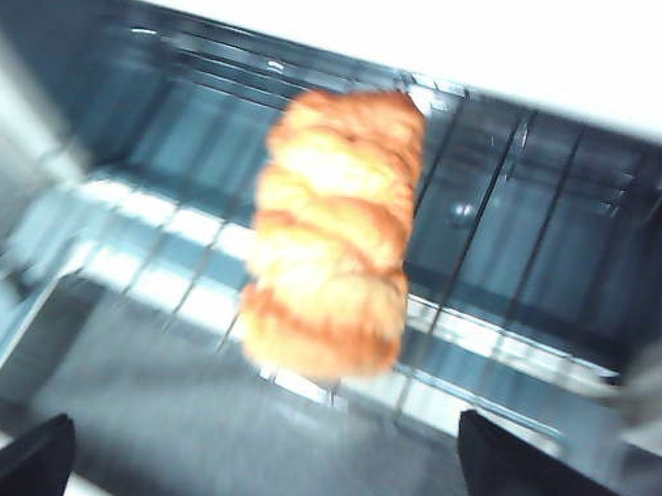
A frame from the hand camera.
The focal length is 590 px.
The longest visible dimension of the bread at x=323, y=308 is 0.094 metres.
